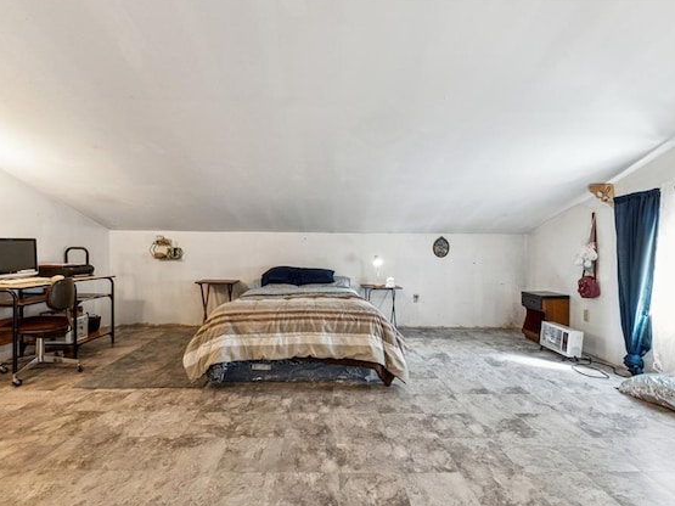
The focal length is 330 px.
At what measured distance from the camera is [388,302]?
5108 millimetres

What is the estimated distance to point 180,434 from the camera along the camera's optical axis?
6.64ft

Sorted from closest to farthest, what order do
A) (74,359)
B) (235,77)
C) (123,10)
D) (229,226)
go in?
1. (123,10)
2. (235,77)
3. (74,359)
4. (229,226)

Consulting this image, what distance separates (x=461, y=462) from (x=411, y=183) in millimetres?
2621

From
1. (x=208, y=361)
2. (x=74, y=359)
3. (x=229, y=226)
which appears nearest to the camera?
(x=208, y=361)

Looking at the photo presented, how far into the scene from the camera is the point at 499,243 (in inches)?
204

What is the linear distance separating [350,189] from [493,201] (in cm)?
177

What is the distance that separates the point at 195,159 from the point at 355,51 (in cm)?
188

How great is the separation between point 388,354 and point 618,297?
100 inches

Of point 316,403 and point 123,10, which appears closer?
point 123,10

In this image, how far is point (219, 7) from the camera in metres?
1.72

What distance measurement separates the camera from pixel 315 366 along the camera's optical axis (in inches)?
114

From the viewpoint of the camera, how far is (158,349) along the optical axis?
375 cm

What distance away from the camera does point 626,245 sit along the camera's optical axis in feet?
10.8

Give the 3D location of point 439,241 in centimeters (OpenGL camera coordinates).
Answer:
(155, 17, -513)

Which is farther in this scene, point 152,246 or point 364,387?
point 152,246

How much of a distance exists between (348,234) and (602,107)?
324 cm

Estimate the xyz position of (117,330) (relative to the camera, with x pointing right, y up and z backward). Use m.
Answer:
(-3.10, -1.09, -4.60)

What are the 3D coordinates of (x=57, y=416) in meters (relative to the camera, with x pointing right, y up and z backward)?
(-1.90, -1.11, -2.20)

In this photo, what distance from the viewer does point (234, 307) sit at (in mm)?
2979

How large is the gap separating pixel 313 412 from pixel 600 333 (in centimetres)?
334

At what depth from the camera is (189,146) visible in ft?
9.53

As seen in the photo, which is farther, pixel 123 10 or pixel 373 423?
pixel 373 423
